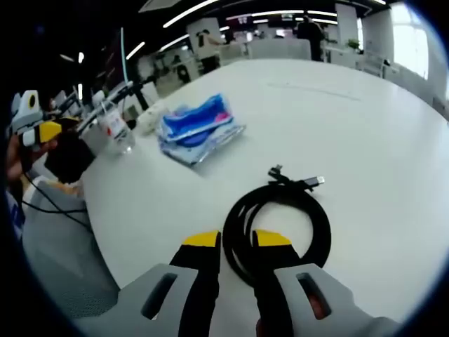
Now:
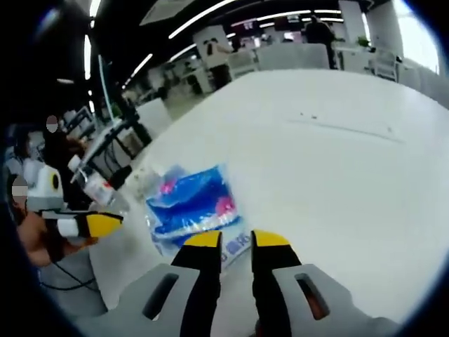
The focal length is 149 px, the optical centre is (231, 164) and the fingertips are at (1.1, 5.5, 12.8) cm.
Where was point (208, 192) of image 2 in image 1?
[211, 108]
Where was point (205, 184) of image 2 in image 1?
[210, 102]
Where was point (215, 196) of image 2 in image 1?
[215, 112]
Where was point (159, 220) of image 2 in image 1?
[171, 130]
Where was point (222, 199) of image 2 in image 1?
[219, 114]
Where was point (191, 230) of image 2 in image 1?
[197, 132]
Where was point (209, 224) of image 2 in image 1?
[211, 126]
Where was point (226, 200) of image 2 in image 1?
[222, 114]
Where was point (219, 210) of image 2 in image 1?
[218, 119]
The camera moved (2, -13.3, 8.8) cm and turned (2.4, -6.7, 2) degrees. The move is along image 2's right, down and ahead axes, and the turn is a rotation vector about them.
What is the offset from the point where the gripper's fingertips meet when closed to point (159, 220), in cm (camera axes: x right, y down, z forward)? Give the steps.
In image 1: (171, 130)
Lens distortion: too large to triangulate
Depth by eye ≈ 18.9 cm
Right of the camera ≈ -10.6 cm
Down from the camera ≈ 8.3 cm
From the fingertips = (right, down, depth) − fingertips = (-10.6, 8.3, 18.9) − (1.1, 5.5, 12.8) = (-11.7, 2.8, 6.1) cm
Between the fingers? no
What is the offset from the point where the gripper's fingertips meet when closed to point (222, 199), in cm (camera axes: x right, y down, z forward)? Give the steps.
In image 1: (219, 114)
Lens distortion: small
With the camera's turn undone = (219, 114) rotated by (-2.4, 6.7, -2) degrees = (235, 121)
Parallax in y = 121 − 199 = -78 px
Pixels from centre = 121 − 164 = -43 px
Depth = (focal length × move down − pixels from centre × move ahead) / parallax = (149 × (-13.3) − (-43) × 8.8) / (-78) = (-1981.7 − (-378.4)) / (-78) = -1603.3 / (-78) = 20.6 cm
Right of the camera ≈ -1.4 cm
Down from the camera ≈ 4.9 cm
From the fingertips = (right, down, depth) − fingertips = (-1.4, 4.9, 20.6) − (1.1, 5.5, 12.8) = (-2.5, -0.6, 7.8) cm
Between the fingers? no
